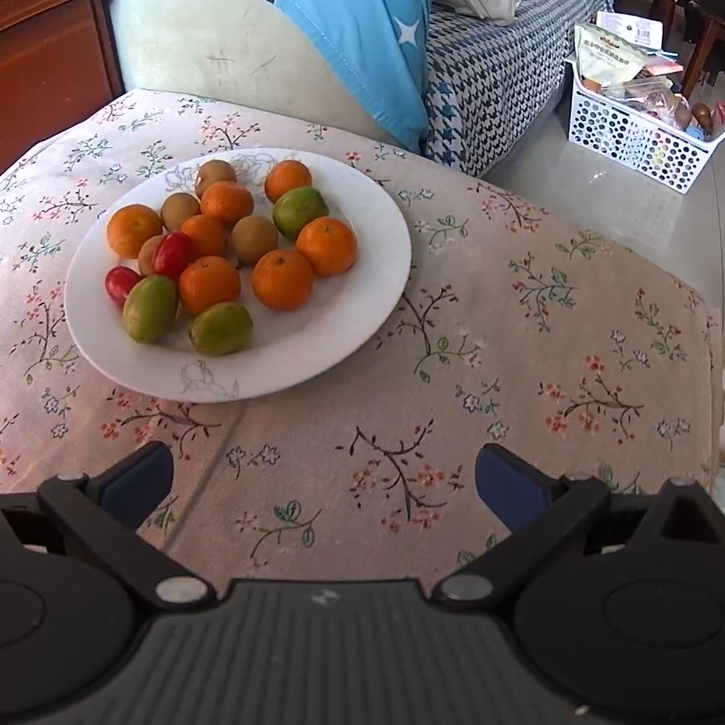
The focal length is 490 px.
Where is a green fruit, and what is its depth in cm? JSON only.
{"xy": [221, 327], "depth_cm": 22.5}
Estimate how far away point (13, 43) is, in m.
0.31
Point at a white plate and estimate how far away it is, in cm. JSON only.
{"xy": [363, 300], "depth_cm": 24.6}
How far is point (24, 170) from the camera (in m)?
0.37
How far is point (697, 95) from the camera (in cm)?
144.8
